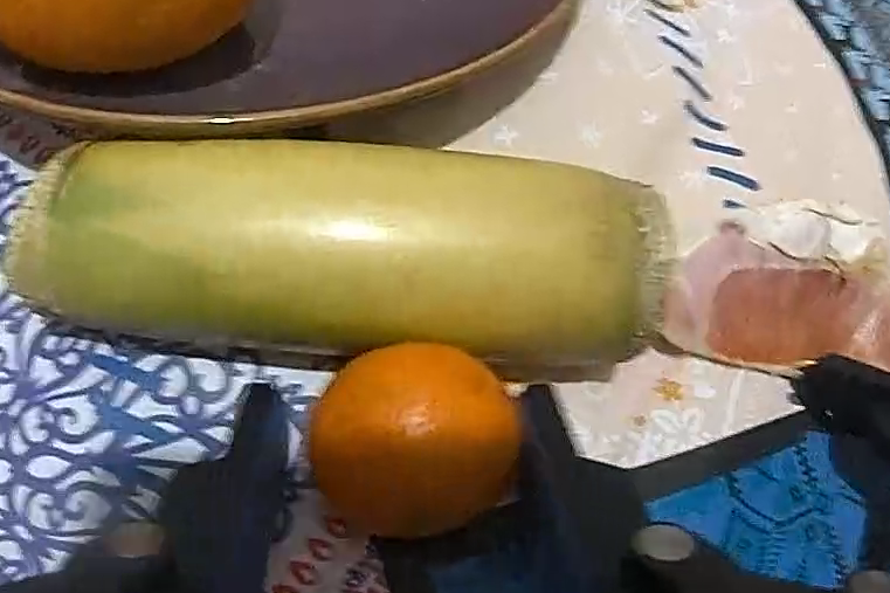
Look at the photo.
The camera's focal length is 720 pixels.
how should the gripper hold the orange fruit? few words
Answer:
gently, around its sides
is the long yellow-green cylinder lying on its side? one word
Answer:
yes
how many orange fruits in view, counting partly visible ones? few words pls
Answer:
two
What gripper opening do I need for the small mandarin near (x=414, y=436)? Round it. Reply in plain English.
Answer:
Best guess: 3 centimeters.
